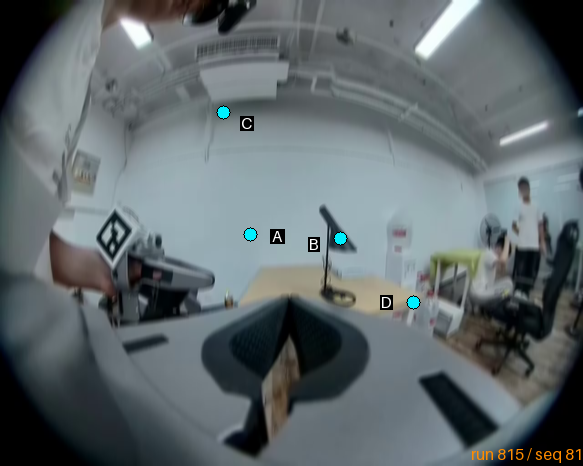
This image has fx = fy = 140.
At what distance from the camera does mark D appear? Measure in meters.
Mark D is at a depth of 0.57 m.
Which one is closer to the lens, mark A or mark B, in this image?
Between mark A and mark B, the one that comes first in depth is mark B.
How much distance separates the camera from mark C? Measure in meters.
Looking through the camera, mark C is about 1.51 m away.
